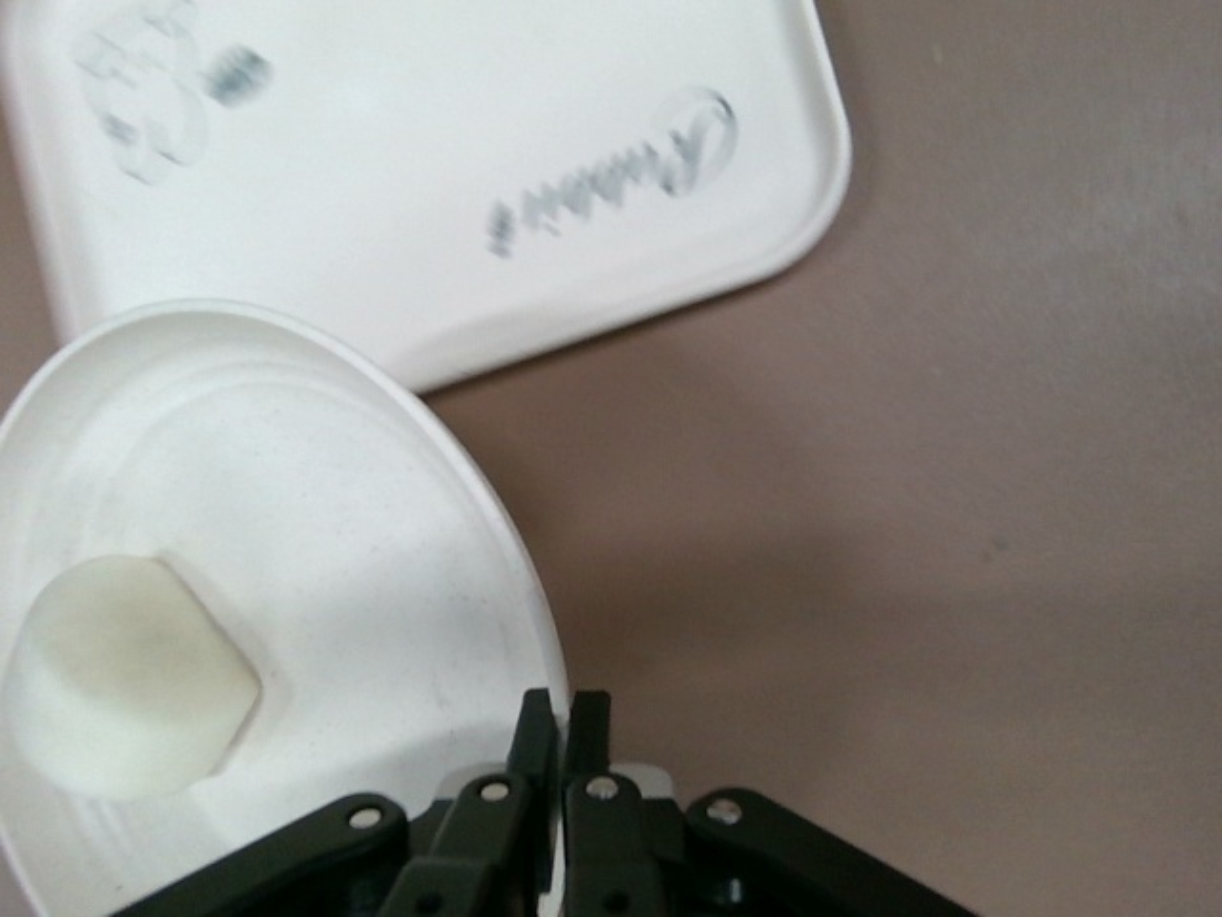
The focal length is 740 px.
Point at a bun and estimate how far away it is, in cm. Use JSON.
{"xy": [126, 667], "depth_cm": 19.6}
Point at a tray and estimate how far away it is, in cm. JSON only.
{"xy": [478, 155], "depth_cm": 24.6}
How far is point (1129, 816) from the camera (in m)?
0.197
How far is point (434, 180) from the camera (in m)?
0.251
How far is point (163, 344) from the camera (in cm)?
18.8
